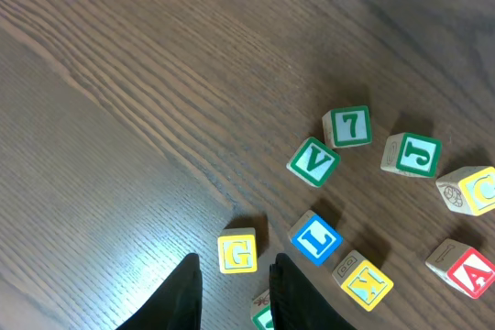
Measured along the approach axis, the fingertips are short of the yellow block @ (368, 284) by 10 cm.
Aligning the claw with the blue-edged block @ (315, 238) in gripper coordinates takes 7 cm to the right and 8 cm down.
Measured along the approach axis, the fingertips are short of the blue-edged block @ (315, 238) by 11 cm.
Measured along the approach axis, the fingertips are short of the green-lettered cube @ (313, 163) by 14 cm.
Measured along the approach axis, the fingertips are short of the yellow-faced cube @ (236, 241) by 12 cm.
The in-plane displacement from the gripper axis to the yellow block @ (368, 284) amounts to 11 cm to the right and 11 cm down.
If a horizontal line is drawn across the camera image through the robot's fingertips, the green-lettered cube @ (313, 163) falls above it.
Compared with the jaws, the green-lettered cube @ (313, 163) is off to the right.
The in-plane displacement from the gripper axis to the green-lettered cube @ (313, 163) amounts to 6 cm to the right and 3 cm down.
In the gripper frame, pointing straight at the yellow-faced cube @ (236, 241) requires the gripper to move down.
